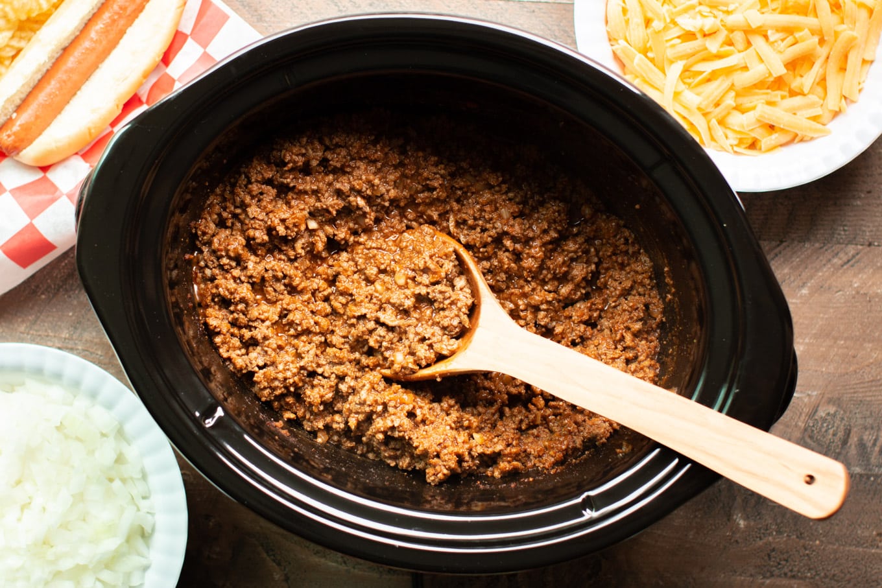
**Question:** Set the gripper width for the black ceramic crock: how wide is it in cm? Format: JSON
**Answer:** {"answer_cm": 24.3}

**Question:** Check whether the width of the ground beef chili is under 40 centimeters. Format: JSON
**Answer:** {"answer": true}

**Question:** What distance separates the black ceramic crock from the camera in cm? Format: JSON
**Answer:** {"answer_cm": 45.7}

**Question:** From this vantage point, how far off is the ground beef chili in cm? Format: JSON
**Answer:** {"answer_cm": 48.5}

